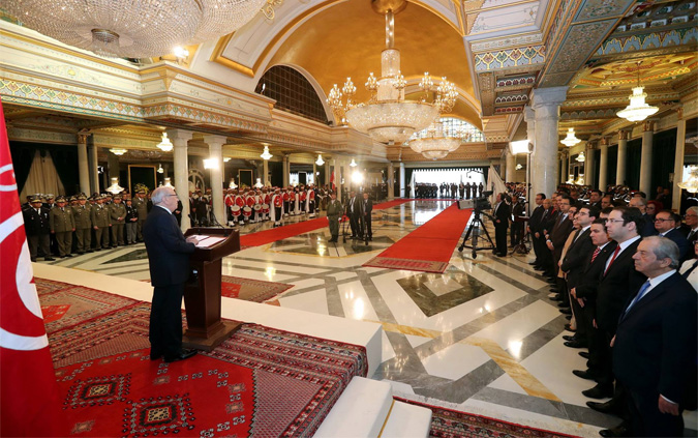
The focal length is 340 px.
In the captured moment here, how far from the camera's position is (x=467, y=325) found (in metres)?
3.81

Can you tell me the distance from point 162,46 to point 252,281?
138 inches

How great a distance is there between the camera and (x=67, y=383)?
2.22 meters

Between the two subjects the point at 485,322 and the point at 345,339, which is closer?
the point at 345,339

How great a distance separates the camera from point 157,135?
1291cm

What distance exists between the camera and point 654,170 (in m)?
12.3

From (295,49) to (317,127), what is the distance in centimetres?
365

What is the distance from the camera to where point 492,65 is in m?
5.22

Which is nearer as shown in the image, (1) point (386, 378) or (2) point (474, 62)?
(1) point (386, 378)

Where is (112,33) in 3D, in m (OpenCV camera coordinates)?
(-2.05, -1.61, 2.93)

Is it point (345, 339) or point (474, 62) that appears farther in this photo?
point (474, 62)

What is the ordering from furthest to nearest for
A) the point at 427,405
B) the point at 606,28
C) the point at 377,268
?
the point at 377,268, the point at 606,28, the point at 427,405

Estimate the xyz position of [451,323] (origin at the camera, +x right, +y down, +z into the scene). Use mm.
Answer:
(1173, 1197, 3865)

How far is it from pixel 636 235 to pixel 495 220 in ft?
16.0

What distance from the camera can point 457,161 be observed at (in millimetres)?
25984

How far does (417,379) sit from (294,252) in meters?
5.40

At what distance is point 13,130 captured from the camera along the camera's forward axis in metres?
9.34

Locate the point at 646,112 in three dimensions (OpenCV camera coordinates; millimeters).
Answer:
(5472, -1957, 6199)

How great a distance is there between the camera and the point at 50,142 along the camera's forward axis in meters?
10.0

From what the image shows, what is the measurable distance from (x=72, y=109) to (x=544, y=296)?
28.6ft

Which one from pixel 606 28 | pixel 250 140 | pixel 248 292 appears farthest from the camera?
pixel 250 140

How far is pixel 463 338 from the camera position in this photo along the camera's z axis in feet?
11.5

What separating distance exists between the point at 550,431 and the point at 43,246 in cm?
932
